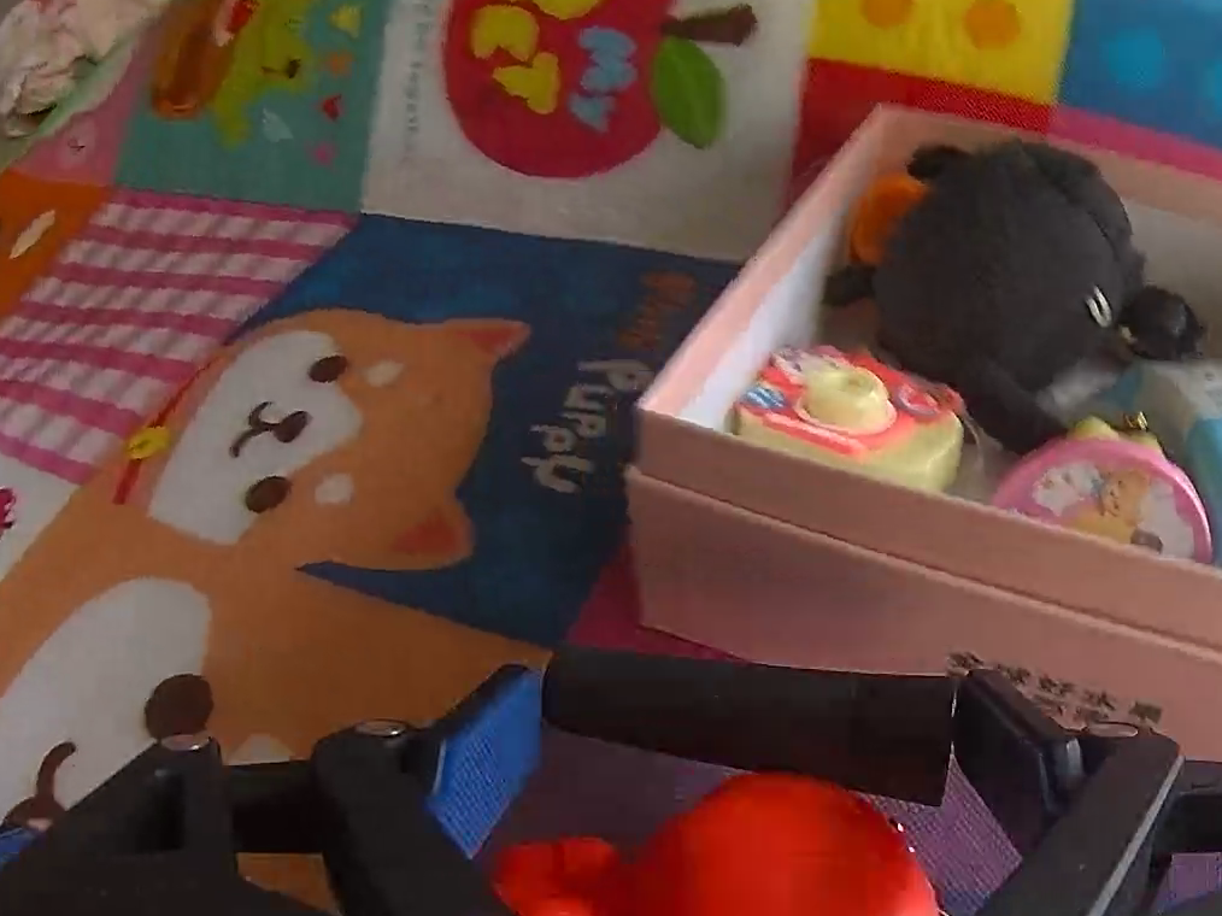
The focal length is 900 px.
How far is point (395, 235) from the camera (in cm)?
37.7
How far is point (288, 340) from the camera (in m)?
0.319
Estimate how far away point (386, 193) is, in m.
0.387
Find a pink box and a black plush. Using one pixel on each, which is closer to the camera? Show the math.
Pink box: pixel (769, 557), depth ≈ 18.6 cm
Black plush: pixel (1010, 274), depth ≈ 24.2 cm
Comparison: 18.6 < 24.2
Closer to the camera: pink box
